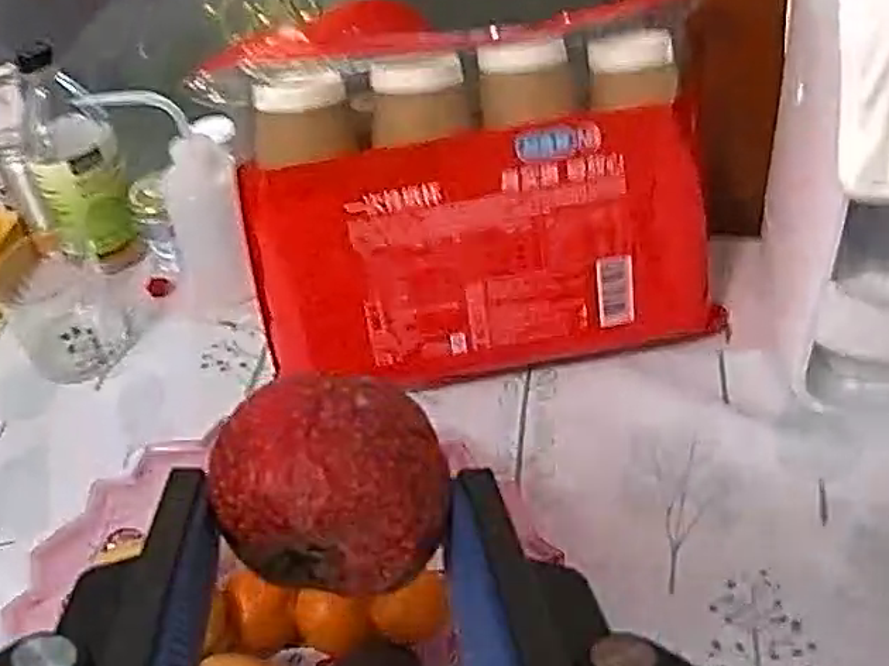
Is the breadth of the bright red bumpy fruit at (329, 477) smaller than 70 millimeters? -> Yes
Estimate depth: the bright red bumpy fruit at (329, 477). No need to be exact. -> 105 millimeters
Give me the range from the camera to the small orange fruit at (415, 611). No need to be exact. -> 391 millimeters
